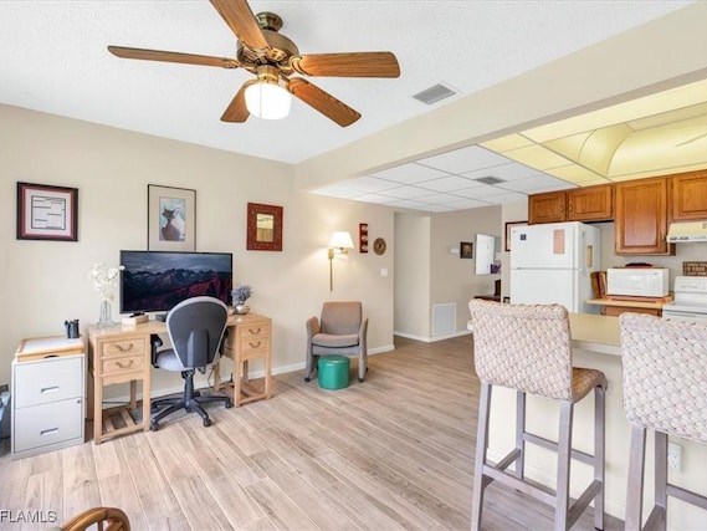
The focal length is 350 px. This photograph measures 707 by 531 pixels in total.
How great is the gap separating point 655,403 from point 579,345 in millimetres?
424

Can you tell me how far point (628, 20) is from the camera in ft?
5.52

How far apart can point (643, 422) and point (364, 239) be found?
415cm

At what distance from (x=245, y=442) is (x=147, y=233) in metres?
2.17

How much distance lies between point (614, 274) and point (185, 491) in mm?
4470

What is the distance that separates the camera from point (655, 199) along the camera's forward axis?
365 cm

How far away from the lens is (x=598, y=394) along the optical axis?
1692 mm

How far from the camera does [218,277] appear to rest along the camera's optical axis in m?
3.75

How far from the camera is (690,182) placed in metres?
3.43

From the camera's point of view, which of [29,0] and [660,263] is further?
[660,263]

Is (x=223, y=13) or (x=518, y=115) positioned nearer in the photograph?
(x=223, y=13)

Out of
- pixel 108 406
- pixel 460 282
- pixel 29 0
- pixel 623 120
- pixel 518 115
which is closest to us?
pixel 29 0

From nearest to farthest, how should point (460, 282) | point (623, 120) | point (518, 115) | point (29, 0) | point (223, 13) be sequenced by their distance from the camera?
point (223, 13), point (29, 0), point (518, 115), point (623, 120), point (460, 282)

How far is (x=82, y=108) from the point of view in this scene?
293 centimetres

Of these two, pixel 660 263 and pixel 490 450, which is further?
pixel 660 263

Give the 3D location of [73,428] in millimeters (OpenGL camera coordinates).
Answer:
(-2026, -1185, -2634)

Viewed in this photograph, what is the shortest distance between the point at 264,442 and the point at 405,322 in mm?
4198

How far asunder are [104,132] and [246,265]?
1.78 meters

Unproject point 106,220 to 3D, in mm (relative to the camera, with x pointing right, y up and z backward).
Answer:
(-2235, 405, -3275)

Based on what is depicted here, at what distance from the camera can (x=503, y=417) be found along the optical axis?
2.21 m

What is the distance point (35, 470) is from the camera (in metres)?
2.32

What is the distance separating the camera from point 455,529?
1735 millimetres

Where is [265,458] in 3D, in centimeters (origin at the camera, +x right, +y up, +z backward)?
(-60, -133, -244)
